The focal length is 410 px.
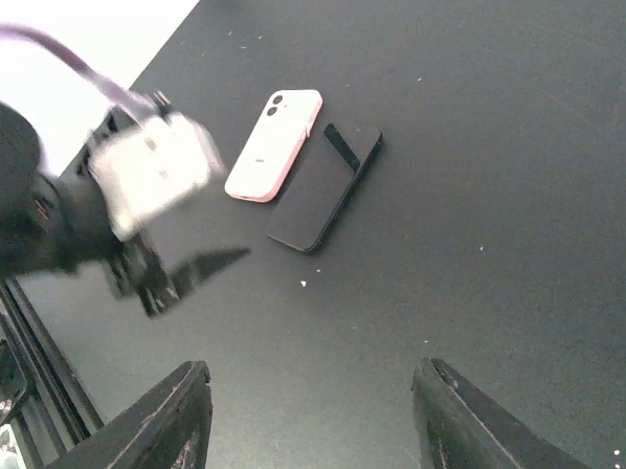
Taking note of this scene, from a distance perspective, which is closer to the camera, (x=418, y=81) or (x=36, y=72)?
(x=418, y=81)

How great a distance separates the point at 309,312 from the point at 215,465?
0.483ft

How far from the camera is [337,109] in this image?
18.30 inches

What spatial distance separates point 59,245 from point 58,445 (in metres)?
0.314

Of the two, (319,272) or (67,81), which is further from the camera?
(67,81)

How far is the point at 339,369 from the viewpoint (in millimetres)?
321

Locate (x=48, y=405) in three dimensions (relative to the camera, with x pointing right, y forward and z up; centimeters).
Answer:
(-30.6, 45.8, -19.8)

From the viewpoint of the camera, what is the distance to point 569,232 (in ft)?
0.955

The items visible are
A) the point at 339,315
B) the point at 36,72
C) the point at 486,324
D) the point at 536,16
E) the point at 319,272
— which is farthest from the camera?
the point at 36,72

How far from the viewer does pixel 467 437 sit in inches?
2.59

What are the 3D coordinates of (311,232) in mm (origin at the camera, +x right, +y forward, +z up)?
(-2, 396, 1)

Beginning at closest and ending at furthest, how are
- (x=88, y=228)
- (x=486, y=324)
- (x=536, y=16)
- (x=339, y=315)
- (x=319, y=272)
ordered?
1. (x=88, y=228)
2. (x=486, y=324)
3. (x=339, y=315)
4. (x=319, y=272)
5. (x=536, y=16)

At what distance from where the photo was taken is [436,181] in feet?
1.187

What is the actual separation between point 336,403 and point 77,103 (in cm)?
76.5

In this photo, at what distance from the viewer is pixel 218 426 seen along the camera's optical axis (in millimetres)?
346

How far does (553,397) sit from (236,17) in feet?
2.320

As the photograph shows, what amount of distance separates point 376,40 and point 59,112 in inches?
24.26

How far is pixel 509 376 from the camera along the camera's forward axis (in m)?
0.266

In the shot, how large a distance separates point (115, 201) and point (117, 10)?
0.716m

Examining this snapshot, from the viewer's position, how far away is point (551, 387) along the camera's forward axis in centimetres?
25.3

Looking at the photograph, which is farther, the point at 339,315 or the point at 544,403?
the point at 339,315

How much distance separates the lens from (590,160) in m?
0.309

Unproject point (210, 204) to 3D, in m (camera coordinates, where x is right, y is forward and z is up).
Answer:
(-0.123, 0.490, 0.036)
